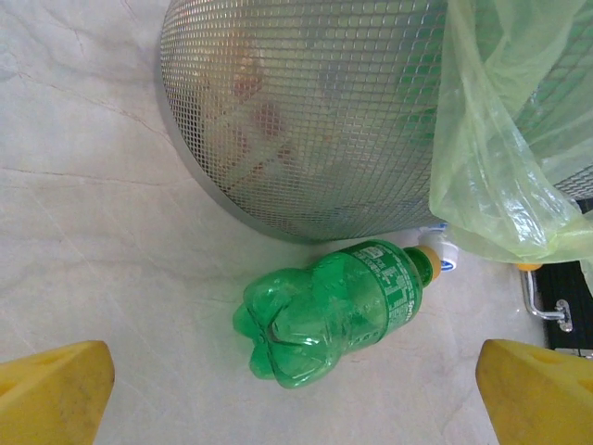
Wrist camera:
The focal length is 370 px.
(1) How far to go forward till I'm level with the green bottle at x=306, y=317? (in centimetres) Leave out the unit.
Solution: 7.5
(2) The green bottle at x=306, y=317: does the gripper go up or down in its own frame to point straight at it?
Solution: down
